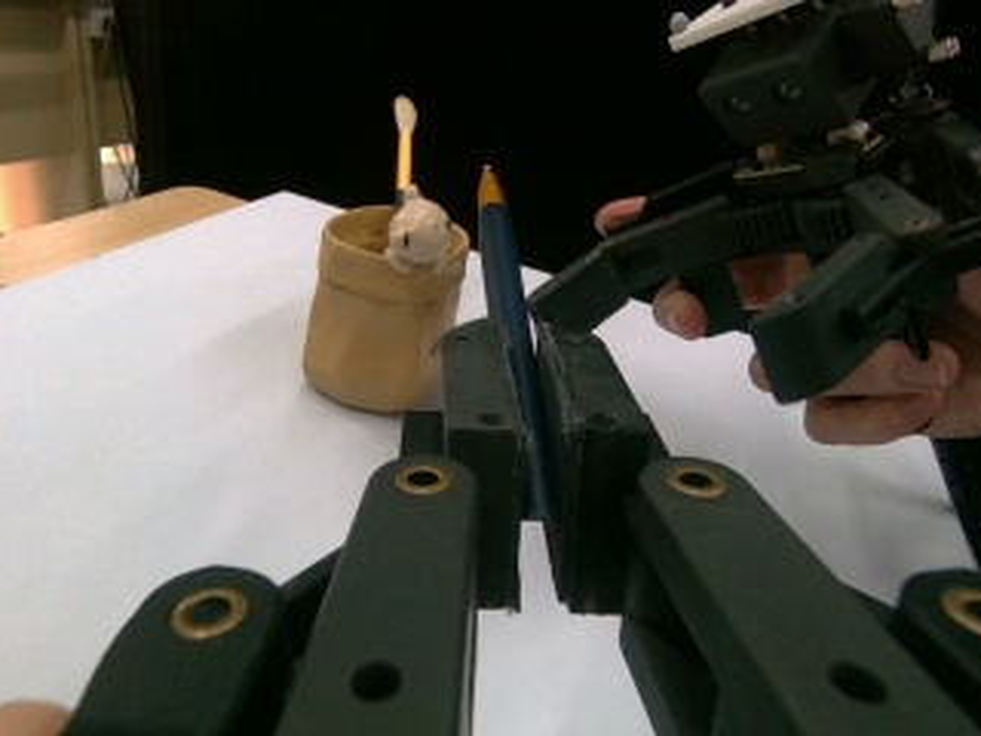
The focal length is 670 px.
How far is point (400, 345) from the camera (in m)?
0.302
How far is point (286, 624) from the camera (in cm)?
6.0
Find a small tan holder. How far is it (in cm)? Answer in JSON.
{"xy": [378, 326], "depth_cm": 29.8}
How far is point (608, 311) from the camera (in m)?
0.244
